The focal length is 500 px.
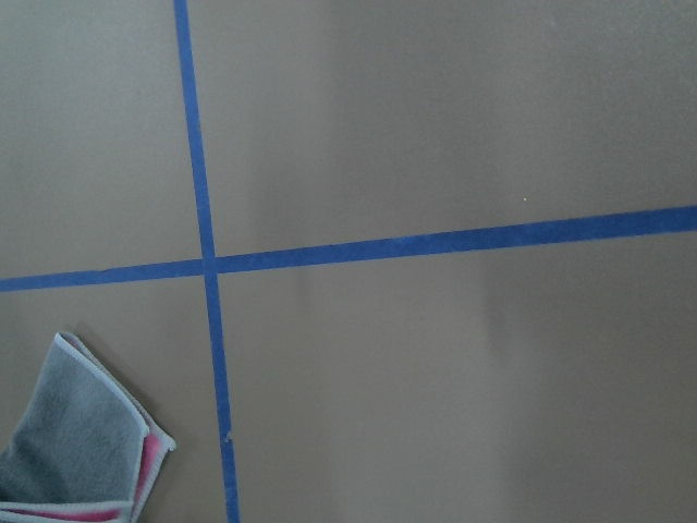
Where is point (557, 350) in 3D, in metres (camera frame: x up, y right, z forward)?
(-0.041, 0.095, 0.228)

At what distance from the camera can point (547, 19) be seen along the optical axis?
0.222 meters

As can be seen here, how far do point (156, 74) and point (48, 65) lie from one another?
0.109 meters

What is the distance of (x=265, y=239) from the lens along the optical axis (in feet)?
0.958

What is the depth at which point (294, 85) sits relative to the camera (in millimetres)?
278

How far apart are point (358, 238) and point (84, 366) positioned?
235 millimetres

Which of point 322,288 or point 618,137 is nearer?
point 618,137

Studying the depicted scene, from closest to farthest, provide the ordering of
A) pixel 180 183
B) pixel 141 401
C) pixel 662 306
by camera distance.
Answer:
pixel 662 306 → pixel 180 183 → pixel 141 401

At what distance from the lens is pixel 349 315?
0.272 meters

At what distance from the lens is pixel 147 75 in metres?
0.325

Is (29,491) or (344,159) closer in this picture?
(344,159)

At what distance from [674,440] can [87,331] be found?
0.361 m

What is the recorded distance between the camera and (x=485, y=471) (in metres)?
0.245

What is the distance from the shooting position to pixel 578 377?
0.738 feet

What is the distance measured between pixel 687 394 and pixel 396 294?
0.132m

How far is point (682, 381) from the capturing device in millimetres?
208

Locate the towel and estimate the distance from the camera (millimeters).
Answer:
(77, 447), 362 millimeters

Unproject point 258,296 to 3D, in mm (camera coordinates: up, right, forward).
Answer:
(-22, -53, 296)
